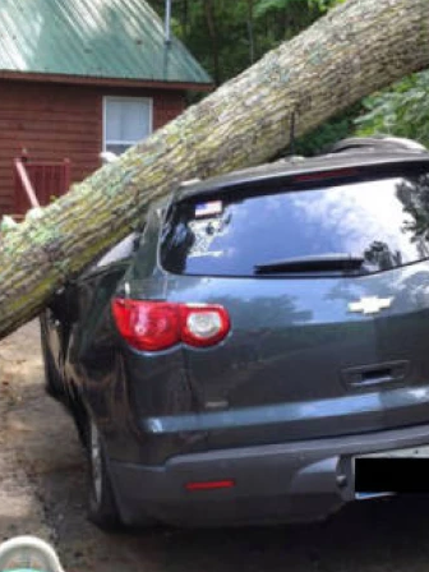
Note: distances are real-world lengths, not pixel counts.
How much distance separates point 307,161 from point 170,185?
1417 mm

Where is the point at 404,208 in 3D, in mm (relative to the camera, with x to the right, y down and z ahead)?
(819, -331, 4340)

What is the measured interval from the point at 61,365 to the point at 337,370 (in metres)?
2.39

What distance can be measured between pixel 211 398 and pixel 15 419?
3.48 metres

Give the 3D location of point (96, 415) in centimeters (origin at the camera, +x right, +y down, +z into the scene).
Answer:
(-55, 60, 447)

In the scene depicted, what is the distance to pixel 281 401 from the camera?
13.1 ft

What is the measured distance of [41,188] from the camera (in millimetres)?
18304

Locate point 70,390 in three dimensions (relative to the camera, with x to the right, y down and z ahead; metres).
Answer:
(-0.83, 0.60, 5.61)

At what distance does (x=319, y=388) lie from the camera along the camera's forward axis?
13.1 ft

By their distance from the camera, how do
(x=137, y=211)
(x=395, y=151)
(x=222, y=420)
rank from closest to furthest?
(x=222, y=420), (x=395, y=151), (x=137, y=211)

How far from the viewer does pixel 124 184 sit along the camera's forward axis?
18.7 ft

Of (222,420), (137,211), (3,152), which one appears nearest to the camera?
(222,420)

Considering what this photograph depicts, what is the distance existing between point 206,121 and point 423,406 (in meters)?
2.61

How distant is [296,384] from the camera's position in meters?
3.99

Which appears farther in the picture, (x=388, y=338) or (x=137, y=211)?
(x=137, y=211)

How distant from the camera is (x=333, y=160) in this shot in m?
4.46

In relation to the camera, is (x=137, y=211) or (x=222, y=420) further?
(x=137, y=211)

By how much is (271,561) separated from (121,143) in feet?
52.8

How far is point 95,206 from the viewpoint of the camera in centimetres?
564

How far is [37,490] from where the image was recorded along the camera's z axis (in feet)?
18.0

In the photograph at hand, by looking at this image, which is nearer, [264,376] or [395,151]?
[264,376]

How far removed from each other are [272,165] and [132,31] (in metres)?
16.2

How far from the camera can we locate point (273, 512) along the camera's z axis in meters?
3.98
